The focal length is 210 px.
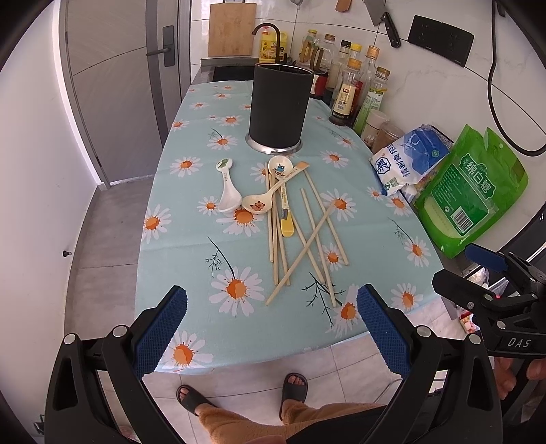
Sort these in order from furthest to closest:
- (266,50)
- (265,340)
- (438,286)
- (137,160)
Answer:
1. (137,160)
2. (266,50)
3. (265,340)
4. (438,286)

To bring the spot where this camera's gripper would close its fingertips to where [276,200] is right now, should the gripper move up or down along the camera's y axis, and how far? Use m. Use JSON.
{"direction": "up", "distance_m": 0.077}

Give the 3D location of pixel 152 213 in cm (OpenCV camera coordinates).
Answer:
(-18.1, -2.2, 27.6)

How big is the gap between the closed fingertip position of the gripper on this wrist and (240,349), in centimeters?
11.5

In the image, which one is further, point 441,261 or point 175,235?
point 441,261

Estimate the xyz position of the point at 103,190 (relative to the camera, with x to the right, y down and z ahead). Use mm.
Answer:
(-1523, -343, 1400)

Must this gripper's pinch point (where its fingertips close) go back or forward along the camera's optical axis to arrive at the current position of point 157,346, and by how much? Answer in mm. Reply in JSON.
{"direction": "back", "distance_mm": 60}

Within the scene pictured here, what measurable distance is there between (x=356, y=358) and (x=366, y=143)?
1054 mm

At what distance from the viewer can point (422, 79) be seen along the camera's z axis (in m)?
0.290

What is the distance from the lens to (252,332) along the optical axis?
0.670 feet

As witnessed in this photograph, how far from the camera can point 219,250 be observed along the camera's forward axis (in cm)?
25.7

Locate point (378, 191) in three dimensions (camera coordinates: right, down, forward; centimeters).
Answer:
(20.1, -7.2, 36.9)

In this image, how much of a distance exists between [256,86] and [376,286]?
14.51 inches

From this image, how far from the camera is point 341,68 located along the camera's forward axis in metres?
0.485

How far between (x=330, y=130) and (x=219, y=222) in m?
0.388

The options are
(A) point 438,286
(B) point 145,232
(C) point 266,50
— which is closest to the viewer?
(A) point 438,286

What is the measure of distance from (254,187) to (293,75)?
0.197 metres

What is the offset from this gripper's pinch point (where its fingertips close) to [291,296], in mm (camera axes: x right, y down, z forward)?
(20, 43, 103)

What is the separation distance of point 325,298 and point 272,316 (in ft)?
0.221

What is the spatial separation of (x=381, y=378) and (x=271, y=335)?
3.778 feet

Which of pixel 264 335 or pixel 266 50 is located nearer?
pixel 264 335

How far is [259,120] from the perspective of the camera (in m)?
0.350

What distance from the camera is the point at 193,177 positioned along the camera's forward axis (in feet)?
1.080

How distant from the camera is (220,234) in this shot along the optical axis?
0.271m

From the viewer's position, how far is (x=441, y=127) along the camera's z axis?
293 millimetres

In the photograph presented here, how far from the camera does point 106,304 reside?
90.7 cm

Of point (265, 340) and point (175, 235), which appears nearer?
point (265, 340)
